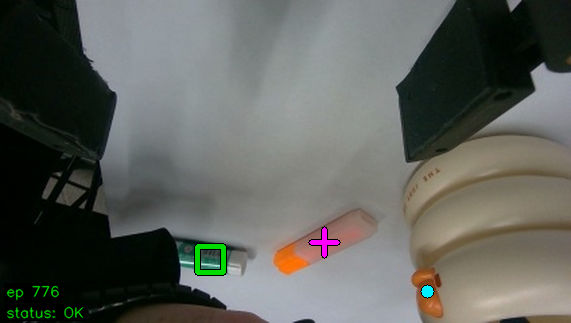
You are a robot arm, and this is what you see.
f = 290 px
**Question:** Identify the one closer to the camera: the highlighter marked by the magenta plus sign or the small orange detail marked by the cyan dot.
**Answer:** the small orange detail

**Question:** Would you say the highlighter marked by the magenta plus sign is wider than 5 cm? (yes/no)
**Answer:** no

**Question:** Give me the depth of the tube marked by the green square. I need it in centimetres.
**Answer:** around 30.4 cm

